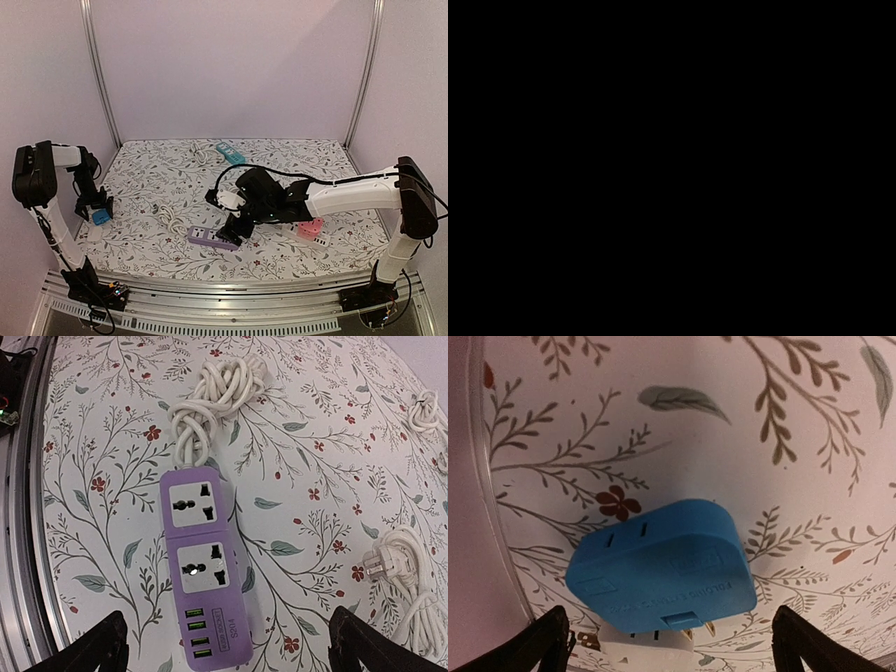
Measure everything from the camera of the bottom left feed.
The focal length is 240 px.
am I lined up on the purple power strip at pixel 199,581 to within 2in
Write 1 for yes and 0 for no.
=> 1
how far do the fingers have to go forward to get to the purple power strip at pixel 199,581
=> The purple power strip at pixel 199,581 is 6.3cm ahead.
